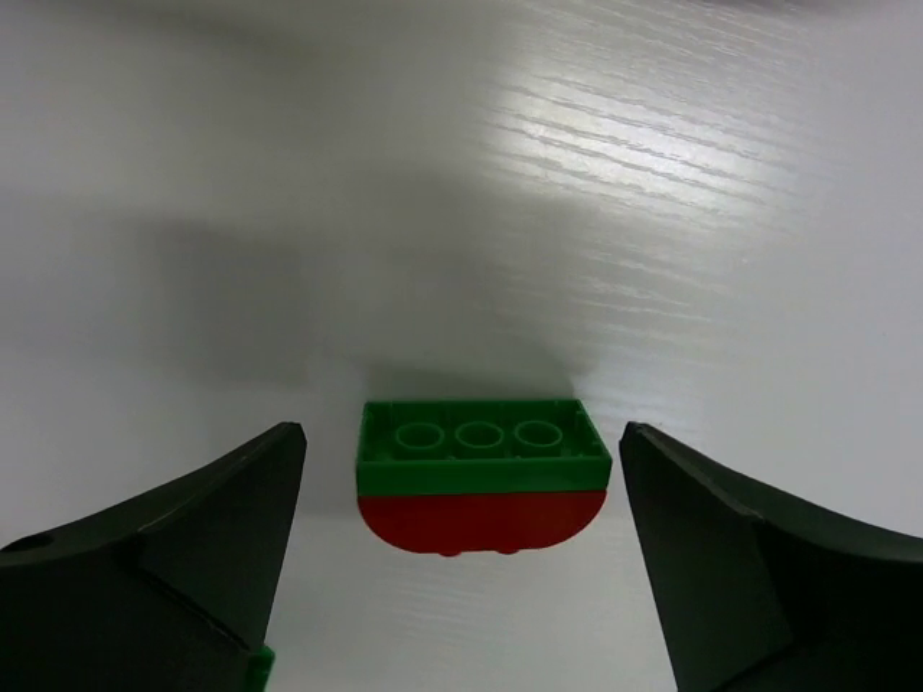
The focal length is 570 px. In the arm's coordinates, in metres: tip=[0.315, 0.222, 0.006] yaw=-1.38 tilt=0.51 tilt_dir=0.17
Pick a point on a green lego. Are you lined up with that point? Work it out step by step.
Green lego: pixel (421, 447)
Where the gripper would land: (461, 435)
Gap right in the picture ~ -0.009 m
Gap up in the picture ~ -0.001 m
Picture right, in the arm's axes = (cos(yaw), sin(yaw)) = (cos(-1.38), sin(-1.38)) = (0.190, -0.982)
Picture up, in the arm's axes = (-sin(yaw), cos(yaw)) = (0.982, 0.190)
Move = gap right * picture right + gap up * picture up = -0.009 * (0.190, -0.982) + (-0.001) * (0.982, 0.190) = (-0.003, 0.009) m
Goal = tip + move = (0.315, 0.222) + (-0.003, 0.009) = (0.312, 0.231) m
Distance to move = sqrt((-0.003)**2 + 0.009**2) = 0.009 m
Lined up (within 0.02 m)? 0.009 < 0.02, so yes
